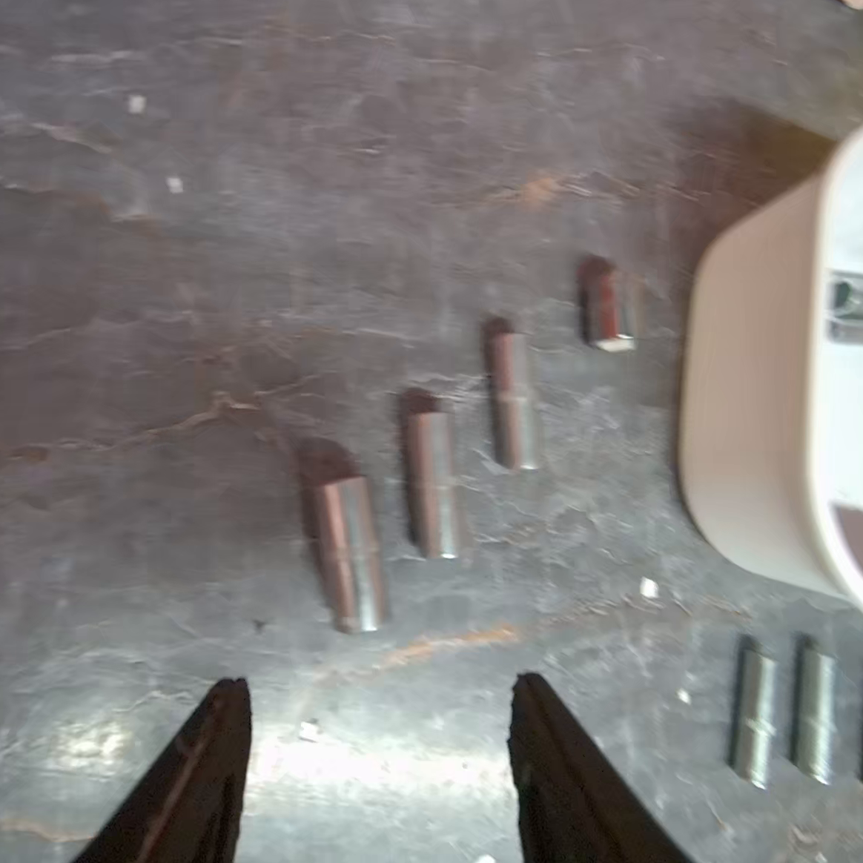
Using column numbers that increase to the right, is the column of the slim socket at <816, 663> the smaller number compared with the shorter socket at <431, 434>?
no
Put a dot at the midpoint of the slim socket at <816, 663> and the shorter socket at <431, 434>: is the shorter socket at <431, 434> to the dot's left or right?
left
